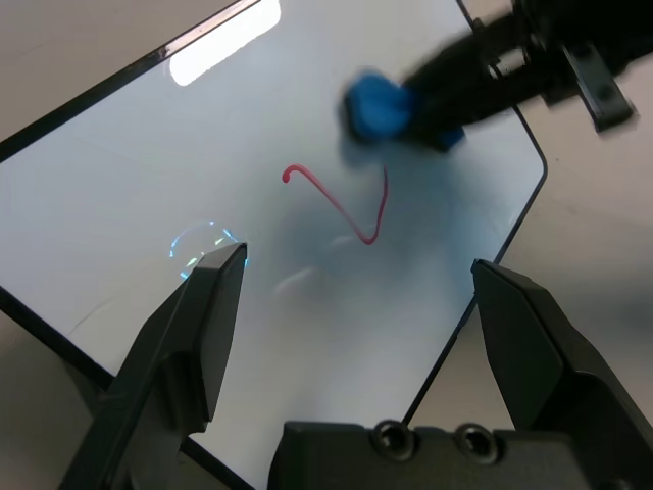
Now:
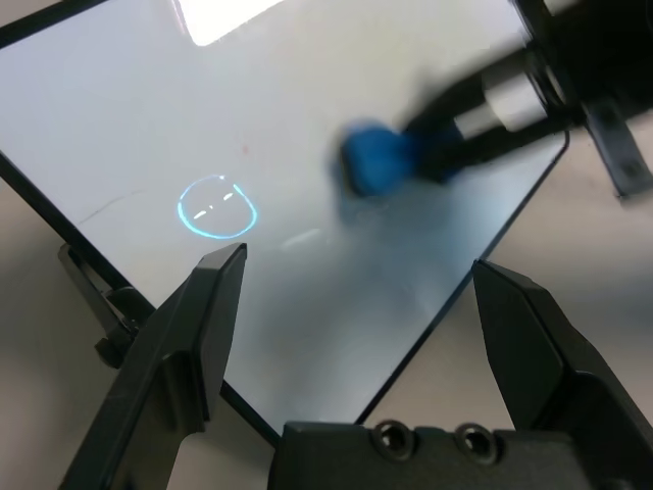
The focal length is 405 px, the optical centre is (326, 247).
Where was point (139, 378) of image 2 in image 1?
on the gripper
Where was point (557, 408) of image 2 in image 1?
on the gripper
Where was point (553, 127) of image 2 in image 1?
moved
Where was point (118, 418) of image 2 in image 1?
on the gripper
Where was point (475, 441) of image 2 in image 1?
on the gripper
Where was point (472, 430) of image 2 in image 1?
on the gripper
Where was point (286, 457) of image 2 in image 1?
on the gripper
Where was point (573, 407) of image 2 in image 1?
on the gripper
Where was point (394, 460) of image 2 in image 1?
on the gripper
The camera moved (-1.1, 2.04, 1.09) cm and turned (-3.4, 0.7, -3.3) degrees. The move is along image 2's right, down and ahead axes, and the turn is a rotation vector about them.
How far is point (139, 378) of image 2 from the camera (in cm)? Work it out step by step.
In image 1: it moves with the camera, so can't triangulate
Estimated depth ≈ 7.1 cm
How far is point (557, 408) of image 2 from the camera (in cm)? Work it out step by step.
In image 1: it moves with the camera, so can't triangulate
Estimated depth ≈ 8.3 cm
